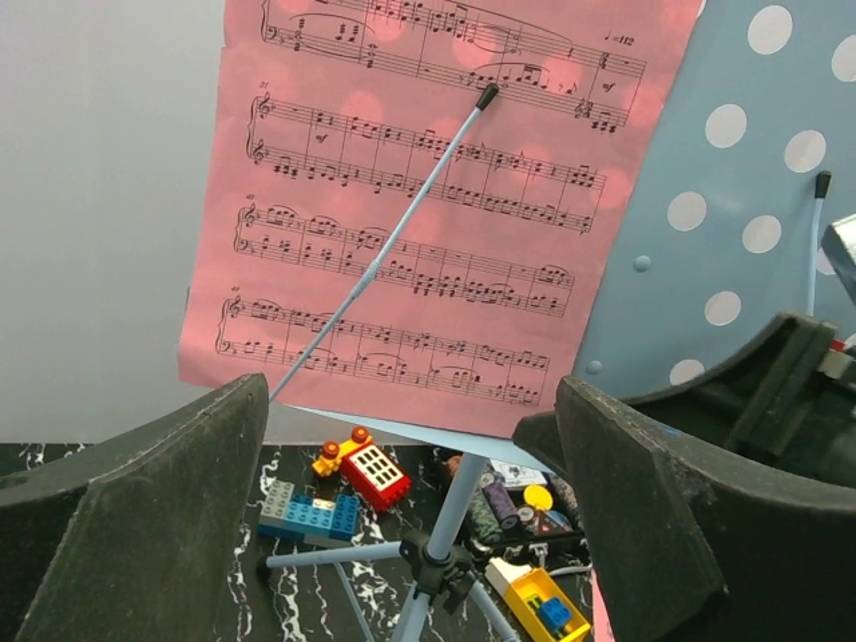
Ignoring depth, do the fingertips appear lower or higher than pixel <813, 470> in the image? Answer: higher
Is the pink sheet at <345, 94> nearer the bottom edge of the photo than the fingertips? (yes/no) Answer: no
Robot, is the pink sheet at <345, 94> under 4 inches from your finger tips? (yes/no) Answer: no
